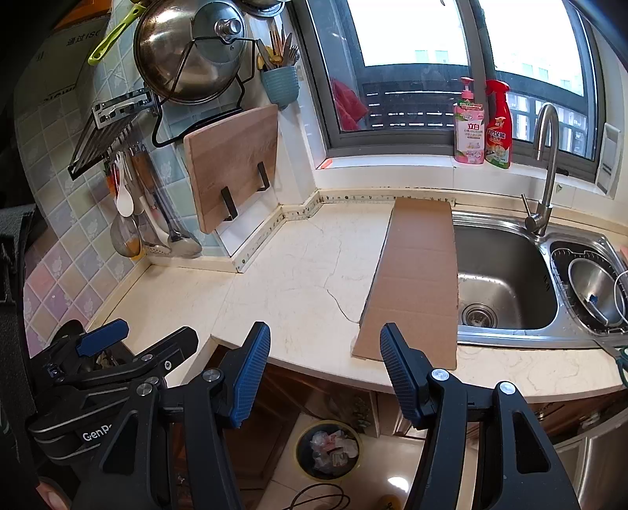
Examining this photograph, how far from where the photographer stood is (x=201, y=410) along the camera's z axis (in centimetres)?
7.4

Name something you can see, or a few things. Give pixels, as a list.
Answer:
- tabletop [298,283]
- trash bin [328,451]
